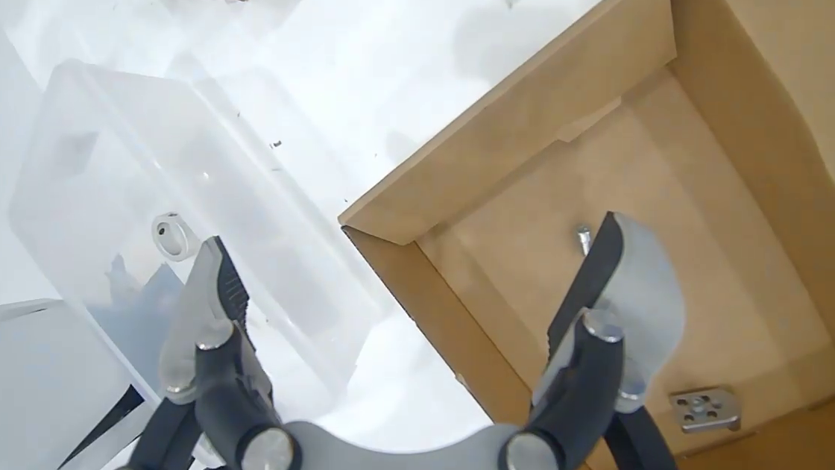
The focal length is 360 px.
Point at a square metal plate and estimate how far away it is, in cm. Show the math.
Position in the image: (704, 411)
Edges: (675, 414), (740, 407)
Size in pixels = sqrt((740 - 675)^2 + (414 - 407)^2) = 65 px
Physical size: about 4.1 cm
Depth = focal length * physical size / size in pixels = 360 * 4.1 / 65 = 22.7 cm
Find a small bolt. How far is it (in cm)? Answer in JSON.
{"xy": [581, 236], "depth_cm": 24.3}
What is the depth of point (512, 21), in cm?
22.6
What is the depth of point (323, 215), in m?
0.31
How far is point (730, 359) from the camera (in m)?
0.24
